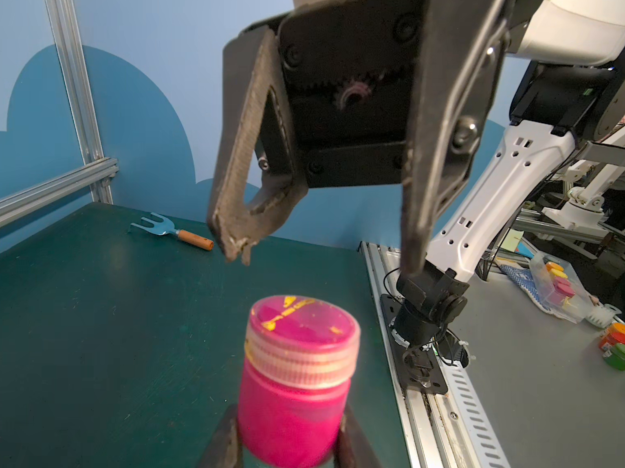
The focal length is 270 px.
Question: width of the lid at (x=302, y=338) in cm?
Answer: 3.2 cm

